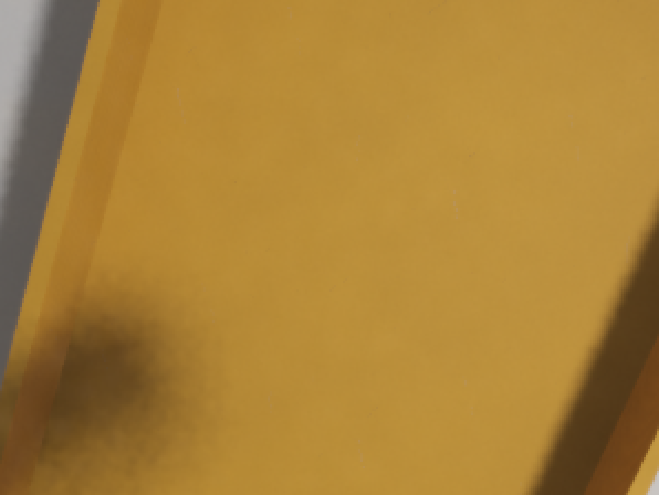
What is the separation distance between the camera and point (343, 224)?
26.6 centimetres

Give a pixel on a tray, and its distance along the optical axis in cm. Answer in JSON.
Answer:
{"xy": [390, 259], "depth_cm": 26.6}

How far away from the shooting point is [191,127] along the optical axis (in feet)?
0.869

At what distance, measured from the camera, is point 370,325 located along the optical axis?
271mm

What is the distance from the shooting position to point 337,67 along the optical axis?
0.258m

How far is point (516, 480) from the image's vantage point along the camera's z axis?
10.83 inches

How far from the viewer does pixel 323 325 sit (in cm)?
27.2

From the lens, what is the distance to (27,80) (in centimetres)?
27.1
